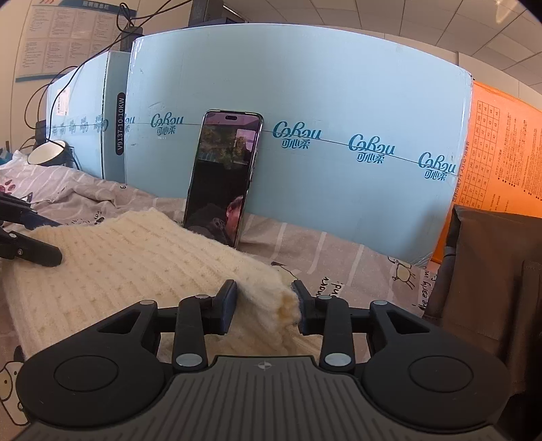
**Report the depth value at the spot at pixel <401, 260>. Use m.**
Around 0.293 metres.

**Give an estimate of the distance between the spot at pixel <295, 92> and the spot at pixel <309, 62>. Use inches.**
Around 1.5 inches.

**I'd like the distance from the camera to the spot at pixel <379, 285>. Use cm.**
Around 22.9 centimetres.

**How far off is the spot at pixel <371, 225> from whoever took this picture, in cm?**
Around 28.7 centimetres.

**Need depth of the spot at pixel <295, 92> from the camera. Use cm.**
Around 25.4 centimetres.

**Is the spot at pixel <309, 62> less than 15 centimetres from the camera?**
No.

